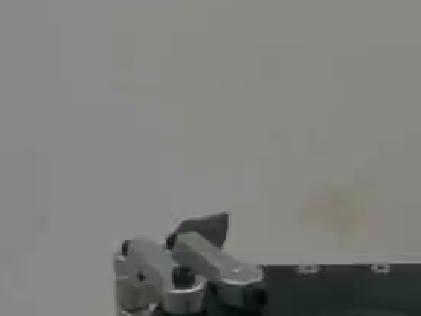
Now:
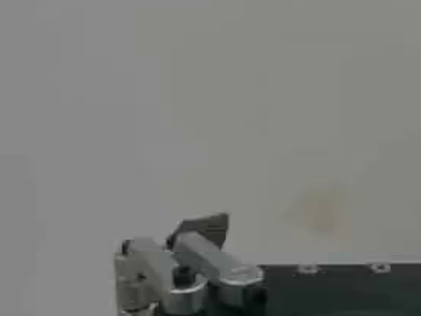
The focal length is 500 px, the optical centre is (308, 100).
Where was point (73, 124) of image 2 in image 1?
[91, 117]
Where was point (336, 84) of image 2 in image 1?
[357, 81]
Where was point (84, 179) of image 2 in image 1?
[101, 173]
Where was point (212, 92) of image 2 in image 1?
[231, 87]
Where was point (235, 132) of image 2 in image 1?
[253, 128]
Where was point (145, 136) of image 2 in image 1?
[162, 131]
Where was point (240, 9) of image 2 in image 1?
[260, 3]
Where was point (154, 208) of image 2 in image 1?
[171, 203]
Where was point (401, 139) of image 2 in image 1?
out of view
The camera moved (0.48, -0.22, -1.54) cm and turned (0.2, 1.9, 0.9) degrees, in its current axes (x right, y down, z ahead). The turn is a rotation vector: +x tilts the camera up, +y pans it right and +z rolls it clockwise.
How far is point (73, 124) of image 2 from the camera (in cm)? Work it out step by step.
In image 1: (91, 117)
Lens distortion: small
Without the rotation = (91, 117) rotated by (-0.2, -1.9, -0.9) degrees = (71, 123)
Parallax in x = 71 - 73 = -2 px, too small to triangulate
Estimated depth ≈ 66.0 cm
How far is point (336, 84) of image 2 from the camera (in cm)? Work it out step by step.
In image 1: (357, 81)
Lens distortion: small
Without the rotation = (357, 81) rotated by (-0.2, -1.9, -0.9) degrees = (340, 82)
Parallax in x = 340 - 336 = 4 px, too small to triangulate
Estimated depth ≈ 70.7 cm
